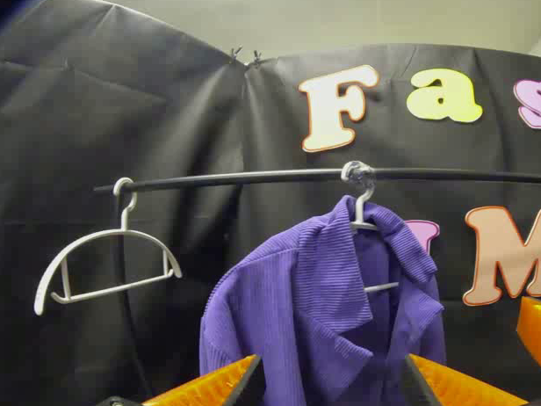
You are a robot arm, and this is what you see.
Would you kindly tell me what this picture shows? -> It shows a purple ribbed garment and an empty white hanger hanging from a dark rail in front of a black backdrop with colourful letters.
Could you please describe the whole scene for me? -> A dark rail runs across the view, with an empty white hanger on the left and a purple collared garment on another hanger near the middle. Behind it is a black, slightly creased backdrop decorated with colourful letters, with a pale wall above. Orange gripper fingers reach in from the bottom of the view.
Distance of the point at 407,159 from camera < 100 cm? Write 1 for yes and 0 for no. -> 1
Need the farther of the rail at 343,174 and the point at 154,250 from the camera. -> the point at 154,250
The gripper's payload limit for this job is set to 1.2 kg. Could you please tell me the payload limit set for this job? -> The payload limit for this job is 1.2 kg.
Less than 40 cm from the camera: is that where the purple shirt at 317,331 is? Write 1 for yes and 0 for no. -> 1
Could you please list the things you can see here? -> I can see a purple garment on a hanger, an empty white hanger, a dark rail, colourful letters on a black backdrop, and orange gripper fingers.
